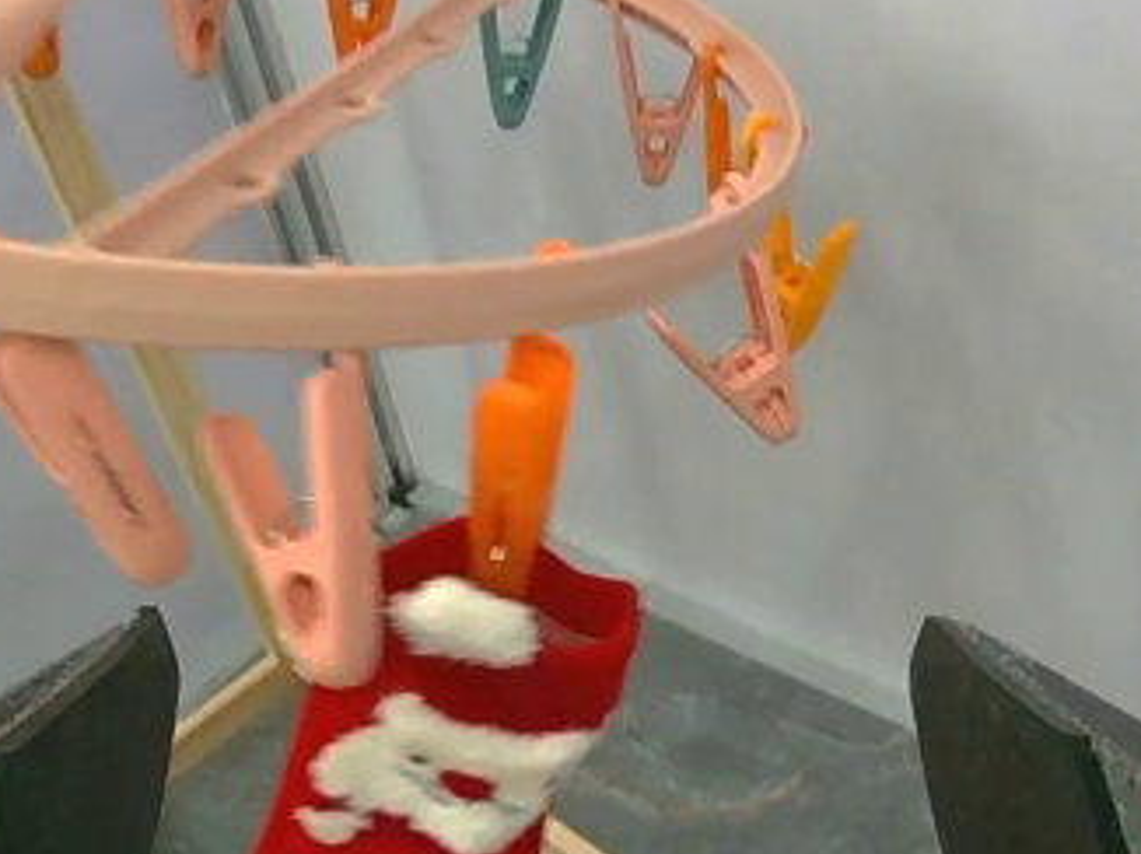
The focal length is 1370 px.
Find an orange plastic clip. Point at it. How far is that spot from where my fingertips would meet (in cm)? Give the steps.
Where the fingertips would meet: pixel (543, 656), depth ≈ 14.9 cm
Orange plastic clip: pixel (519, 456), depth ≈ 27.6 cm
Ahead = object depth - fingertip depth = 27.6 - 14.9 = 12.7 cm
Right of the fingertips ≈ -0.6 cm
Down from the fingertips ≈ -2.2 cm
Total distance = sqrt(ahead^2 + right^2 + down^2) = sqrt(12.7^2 + (-0.6)^2 + (-2.2)^2) = 12.9 cm
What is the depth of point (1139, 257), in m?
0.52
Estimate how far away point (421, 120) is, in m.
0.76
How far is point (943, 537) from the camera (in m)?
0.68
